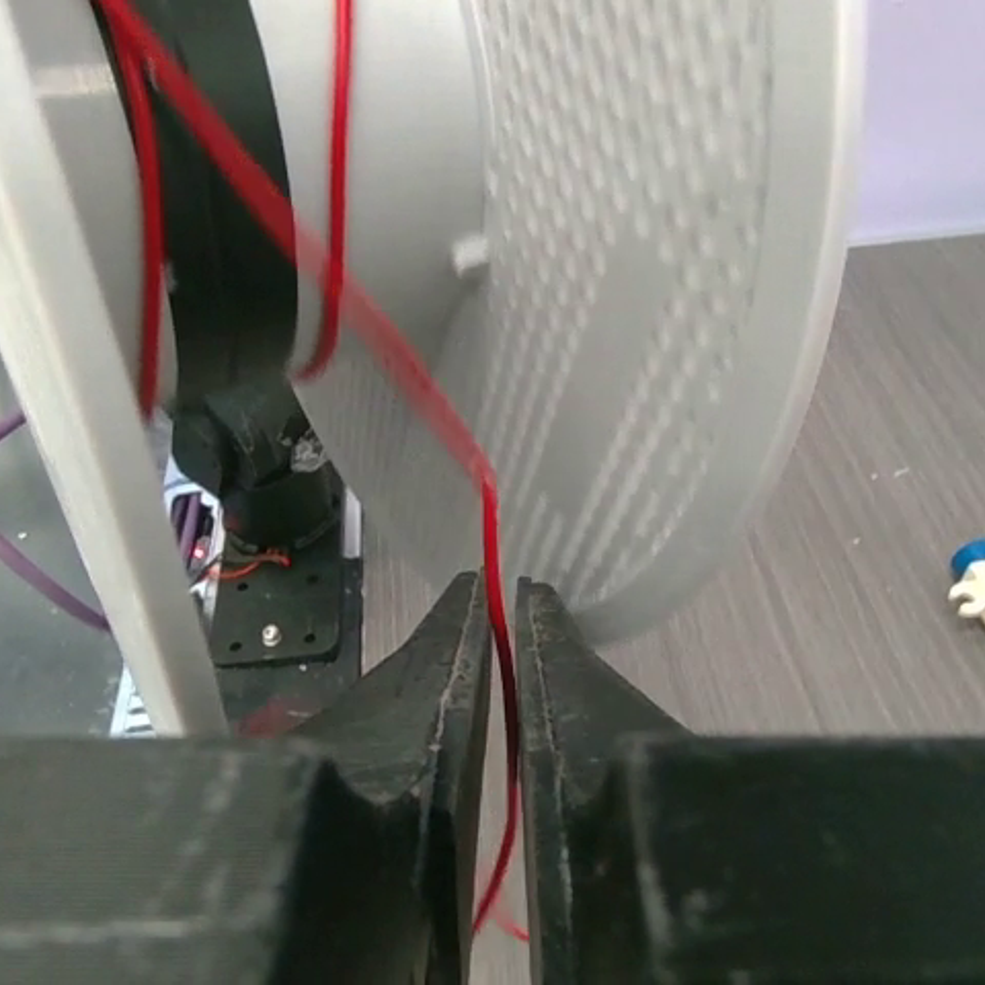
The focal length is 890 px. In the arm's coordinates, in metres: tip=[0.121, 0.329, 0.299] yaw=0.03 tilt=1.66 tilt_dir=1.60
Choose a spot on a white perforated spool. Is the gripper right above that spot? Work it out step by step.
White perforated spool: at (624, 360)
Going straight down, the gripper lands at: (499, 595)
Offset right in the image ≈ 0.019 m
Offset up in the image ≈ -0.006 m (measured parallel to the ground, though from here the point appears above the landing spot)
Image right, in the arm's axes = (cos(yaw), sin(yaw)) = (cos(0.03), sin(0.03)) = (1.000, 0.030)
Image up, in the arm's axes = (-sin(yaw), cos(yaw)) = (-0.030, 1.000)
Move = offset right · image right + offset up · image up = 0.019 · (1.000, 0.030) + (-0.006) · (-0.030, 1.000) = (0.019, -0.005) m
New position = tip + move = (0.121, 0.329) + (0.019, -0.005) = (0.140, 0.324) m
Distance to move = √(0.019² + (-0.005)²) = 0.01965 m
Lined up (within 0.02 m)? 0.01965 < 0.02, so yes
